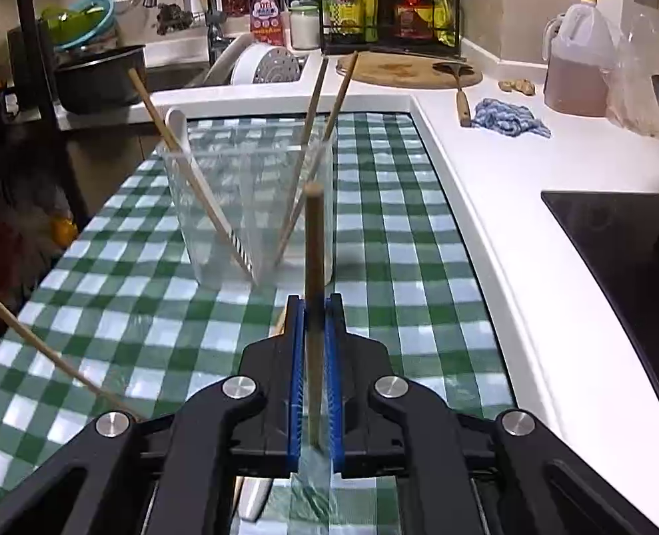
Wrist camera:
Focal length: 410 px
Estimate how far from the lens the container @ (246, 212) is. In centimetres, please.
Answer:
approx. 35.6 cm
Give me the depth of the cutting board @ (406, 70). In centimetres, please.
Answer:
approx. 80.9 cm
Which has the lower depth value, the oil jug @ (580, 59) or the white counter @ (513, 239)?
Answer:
the white counter
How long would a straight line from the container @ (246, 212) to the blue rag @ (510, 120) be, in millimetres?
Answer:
approx. 454 mm
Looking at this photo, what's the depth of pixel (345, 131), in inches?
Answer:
approx. 28.3 in
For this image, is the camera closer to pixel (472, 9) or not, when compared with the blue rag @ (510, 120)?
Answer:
no
